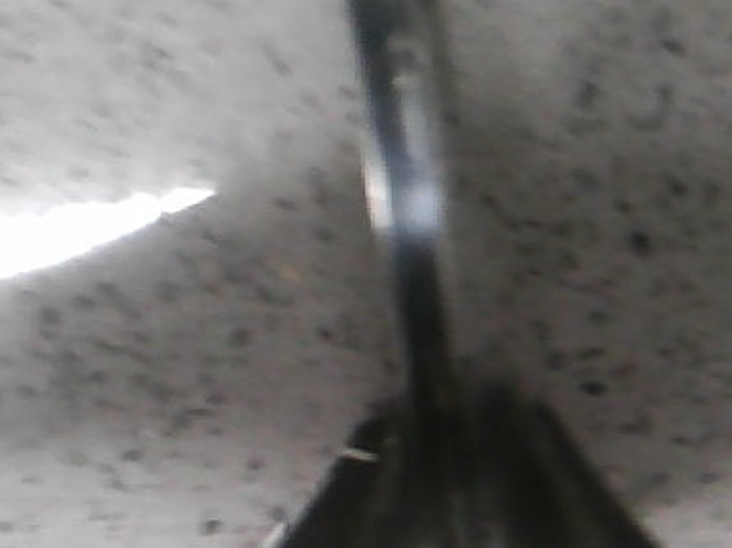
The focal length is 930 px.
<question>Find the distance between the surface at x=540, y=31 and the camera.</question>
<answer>108 mm</answer>
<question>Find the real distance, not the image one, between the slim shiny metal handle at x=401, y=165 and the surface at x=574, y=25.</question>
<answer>26 mm</answer>
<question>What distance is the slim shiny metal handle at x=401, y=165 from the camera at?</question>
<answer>112 mm</answer>
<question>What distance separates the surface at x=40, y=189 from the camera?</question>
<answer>112 mm</answer>
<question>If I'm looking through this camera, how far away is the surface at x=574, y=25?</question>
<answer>108 mm</answer>
